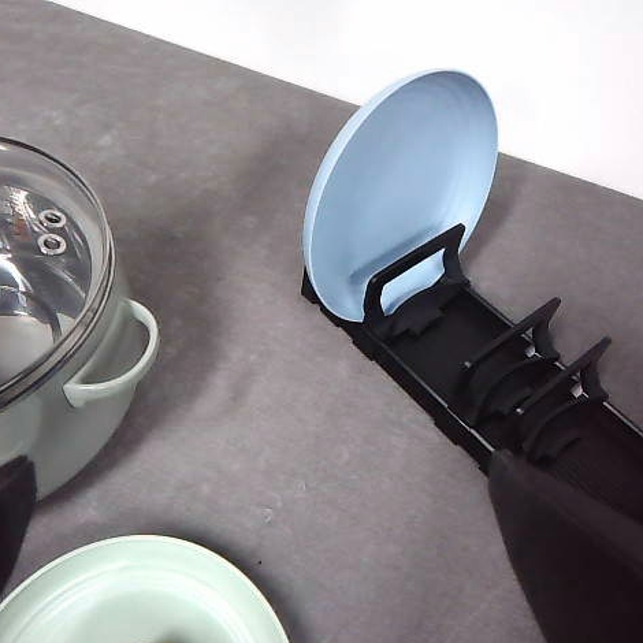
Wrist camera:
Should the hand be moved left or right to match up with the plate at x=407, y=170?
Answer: Right.
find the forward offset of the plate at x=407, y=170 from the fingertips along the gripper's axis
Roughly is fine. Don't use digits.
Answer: Sixteen inches.
